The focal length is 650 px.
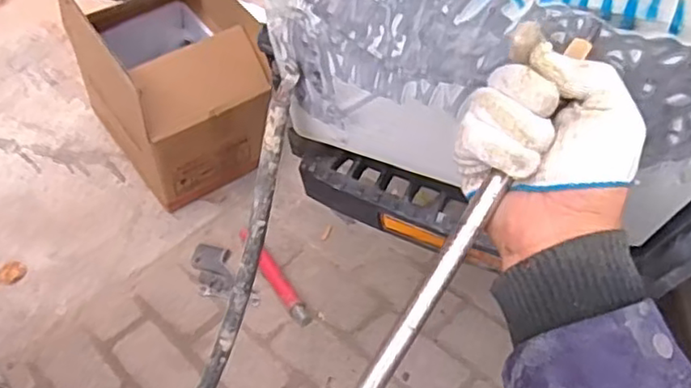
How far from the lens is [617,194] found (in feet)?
1.234

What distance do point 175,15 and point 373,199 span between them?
0.869 m

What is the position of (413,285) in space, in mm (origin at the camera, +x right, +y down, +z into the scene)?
(118, 158, 1112)

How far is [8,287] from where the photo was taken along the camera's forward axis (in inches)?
46.96

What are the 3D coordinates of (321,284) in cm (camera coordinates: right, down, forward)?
(-4.3, 16.3, 115.6)

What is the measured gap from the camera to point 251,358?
42.22 inches

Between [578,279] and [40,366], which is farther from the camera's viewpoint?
[40,366]

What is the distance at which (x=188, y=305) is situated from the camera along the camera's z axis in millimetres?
1169

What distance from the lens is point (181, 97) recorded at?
1.132 meters

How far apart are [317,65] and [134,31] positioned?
82.2cm

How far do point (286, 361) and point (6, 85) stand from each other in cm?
94.3

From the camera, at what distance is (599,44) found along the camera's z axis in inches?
17.33

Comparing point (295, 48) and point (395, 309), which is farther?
point (395, 309)

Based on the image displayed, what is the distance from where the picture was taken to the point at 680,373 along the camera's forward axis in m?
0.342

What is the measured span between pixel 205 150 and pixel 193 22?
347 millimetres

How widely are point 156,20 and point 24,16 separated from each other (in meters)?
0.464

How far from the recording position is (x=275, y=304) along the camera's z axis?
44.79 inches

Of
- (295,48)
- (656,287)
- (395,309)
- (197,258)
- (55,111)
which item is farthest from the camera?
(55,111)

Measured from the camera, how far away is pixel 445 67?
527 mm

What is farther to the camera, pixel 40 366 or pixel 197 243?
pixel 197 243

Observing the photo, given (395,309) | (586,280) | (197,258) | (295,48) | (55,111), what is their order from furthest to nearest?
(55,111) → (197,258) → (395,309) → (295,48) → (586,280)

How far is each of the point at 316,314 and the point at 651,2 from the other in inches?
31.99

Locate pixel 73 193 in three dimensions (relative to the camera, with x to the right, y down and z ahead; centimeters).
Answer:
(-55.4, -0.1, 131.7)
